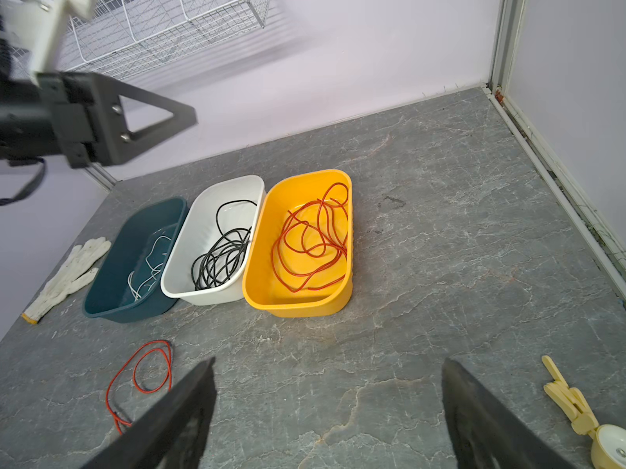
In terms of the image's left and right, which way does the yellow bin seen at (269, 297) go to reach the pale yellow scoop seen at (619, 450)?

right

Camera-relative depth: does the yellow bin seen at (269, 297) move closer or farther to get to the pale yellow scoop seen at (619, 450)?

closer

In this image, which way should the gripper move vertically to get farther from the pale yellow scoop seen at (619, 450)? Answer up or down.

up

